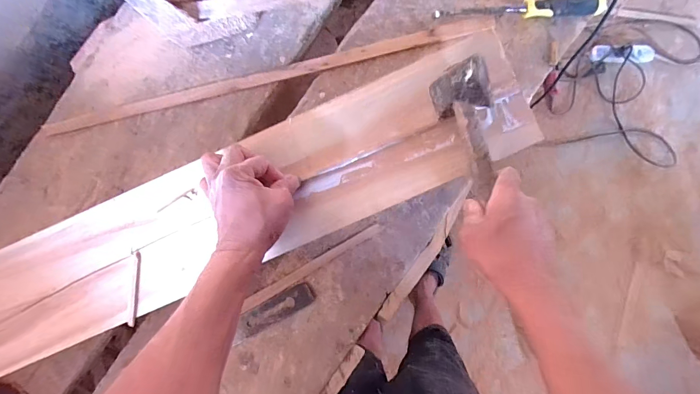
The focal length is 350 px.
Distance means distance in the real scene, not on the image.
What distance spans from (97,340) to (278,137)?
53.6 centimetres

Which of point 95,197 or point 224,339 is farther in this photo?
point 95,197

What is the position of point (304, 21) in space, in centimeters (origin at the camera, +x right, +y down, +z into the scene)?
(-7.6, -29.7, 59.2)

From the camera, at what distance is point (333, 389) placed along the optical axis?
579mm

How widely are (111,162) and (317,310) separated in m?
0.44

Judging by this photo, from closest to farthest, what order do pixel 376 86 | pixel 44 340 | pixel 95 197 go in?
pixel 376 86 → pixel 44 340 → pixel 95 197

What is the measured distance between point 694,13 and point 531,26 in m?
1.14

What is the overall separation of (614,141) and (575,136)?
128mm

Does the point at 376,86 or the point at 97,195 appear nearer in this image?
the point at 376,86

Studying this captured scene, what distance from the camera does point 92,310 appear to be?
1.515 feet

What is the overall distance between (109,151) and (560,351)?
70.9 cm

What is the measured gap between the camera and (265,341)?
1.898 feet

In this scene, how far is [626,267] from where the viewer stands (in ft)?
4.02

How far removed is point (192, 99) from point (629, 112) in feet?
4.51

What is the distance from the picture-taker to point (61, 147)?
0.62 meters

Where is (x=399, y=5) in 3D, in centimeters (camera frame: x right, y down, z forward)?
(8.2, -31.7, 58.0)

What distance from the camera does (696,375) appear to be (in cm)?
124.5

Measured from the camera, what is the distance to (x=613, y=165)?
1.23m

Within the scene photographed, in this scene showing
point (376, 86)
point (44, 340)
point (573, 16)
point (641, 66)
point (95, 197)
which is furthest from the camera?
point (641, 66)

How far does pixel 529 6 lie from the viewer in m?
0.55

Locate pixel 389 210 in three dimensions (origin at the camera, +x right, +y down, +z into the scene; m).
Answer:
(0.065, 0.022, 0.572)

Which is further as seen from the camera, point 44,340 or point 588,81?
point 588,81

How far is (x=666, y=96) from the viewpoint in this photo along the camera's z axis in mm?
1200
